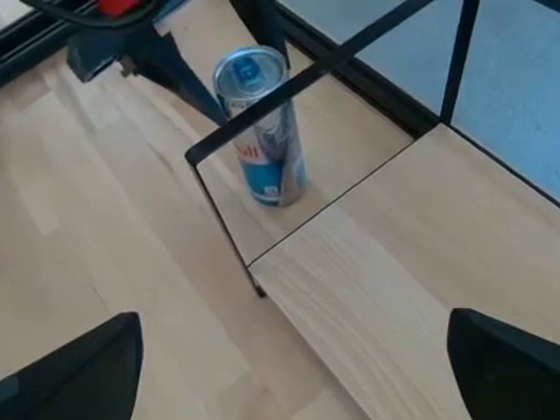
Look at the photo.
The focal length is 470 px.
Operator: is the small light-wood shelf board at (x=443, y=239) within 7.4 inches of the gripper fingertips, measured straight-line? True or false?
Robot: False.
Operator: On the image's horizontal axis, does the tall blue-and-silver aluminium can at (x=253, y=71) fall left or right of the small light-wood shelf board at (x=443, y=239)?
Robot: Left.
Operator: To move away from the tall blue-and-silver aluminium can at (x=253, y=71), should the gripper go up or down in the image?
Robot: Down.
